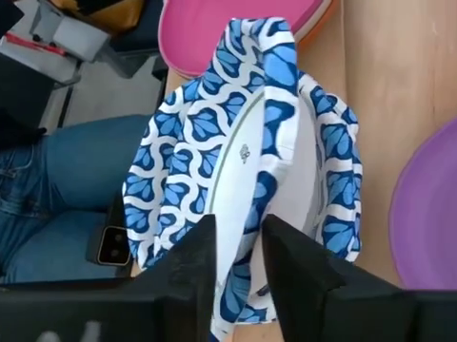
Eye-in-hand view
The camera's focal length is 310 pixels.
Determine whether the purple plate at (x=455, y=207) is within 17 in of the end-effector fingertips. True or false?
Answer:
true
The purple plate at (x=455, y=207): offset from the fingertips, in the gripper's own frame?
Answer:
6.5 in to the right, then 1.8 in down, then 4.1 in forward
